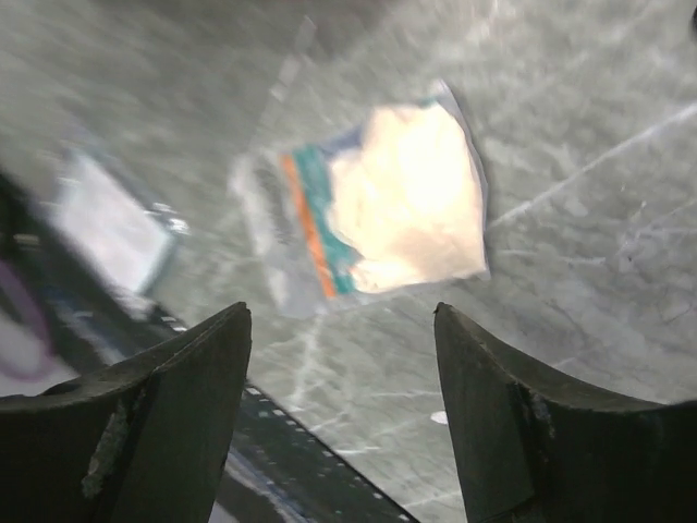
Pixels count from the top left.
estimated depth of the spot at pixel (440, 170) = 19.7 cm
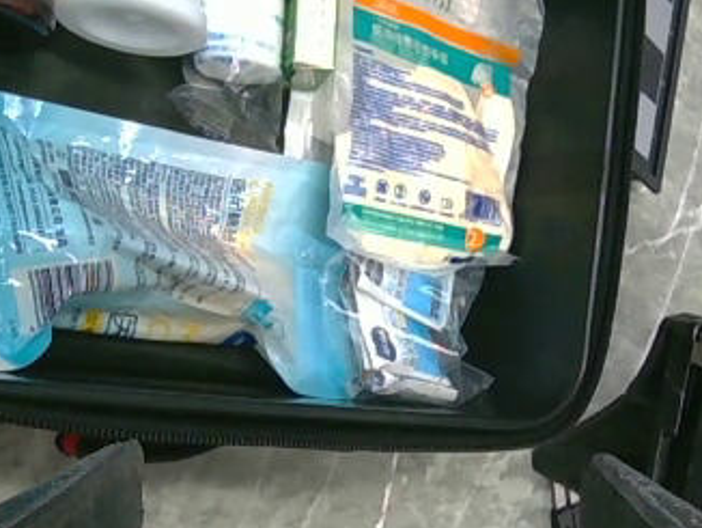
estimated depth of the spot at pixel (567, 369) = 32.1 cm
